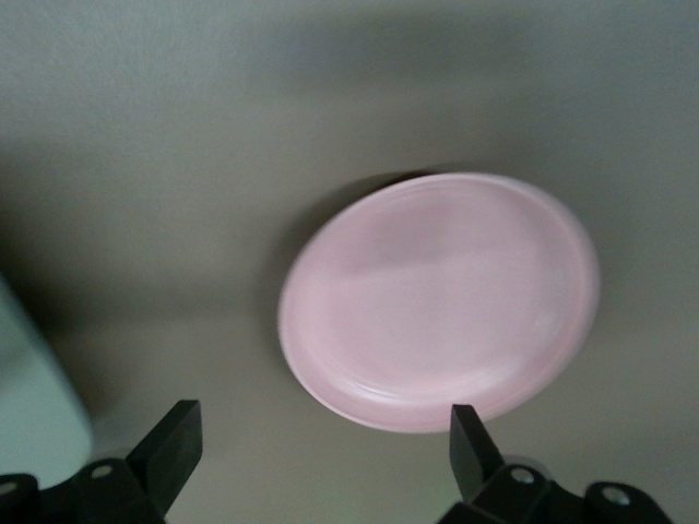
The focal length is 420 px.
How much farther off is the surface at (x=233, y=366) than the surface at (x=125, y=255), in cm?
4.9 centimeters
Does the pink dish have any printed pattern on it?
No, it looks plain pink with no printed pattern visible.
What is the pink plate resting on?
The pink plate is resting on a plain greyish surface.
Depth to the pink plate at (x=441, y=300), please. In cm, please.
29.0 centimeters
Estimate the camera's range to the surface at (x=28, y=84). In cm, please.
20.7 centimeters
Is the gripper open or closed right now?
The gripper is open, with a wide gap between its two black fingers.
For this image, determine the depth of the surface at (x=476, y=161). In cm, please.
24.7 centimeters
